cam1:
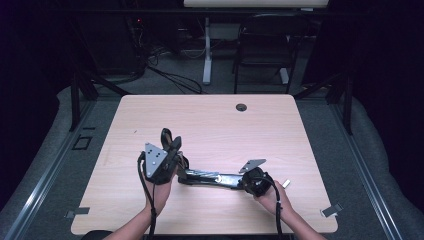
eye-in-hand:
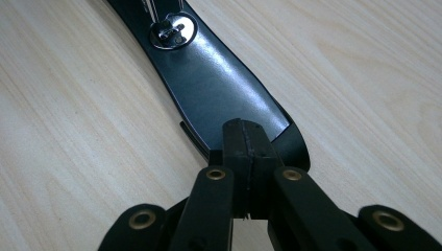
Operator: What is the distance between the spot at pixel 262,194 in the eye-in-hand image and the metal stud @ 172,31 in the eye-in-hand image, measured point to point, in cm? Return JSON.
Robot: {"result_cm": 10.4}
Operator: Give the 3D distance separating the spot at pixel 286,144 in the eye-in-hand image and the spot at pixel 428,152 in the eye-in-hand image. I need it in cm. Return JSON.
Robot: {"result_cm": 9.0}
